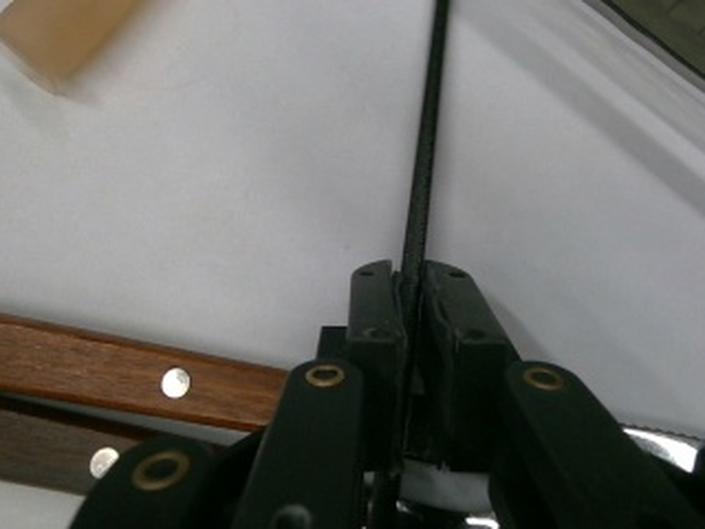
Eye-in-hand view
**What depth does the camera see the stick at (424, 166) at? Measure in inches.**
4.7 in from the camera.

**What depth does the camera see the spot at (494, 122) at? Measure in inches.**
4.9 in from the camera.

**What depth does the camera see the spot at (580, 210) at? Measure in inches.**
4.6 in from the camera.

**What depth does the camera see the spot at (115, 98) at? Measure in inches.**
5.1 in from the camera.

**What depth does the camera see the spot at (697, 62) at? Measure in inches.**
4.8 in from the camera.

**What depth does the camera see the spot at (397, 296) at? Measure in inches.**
3.5 in from the camera.

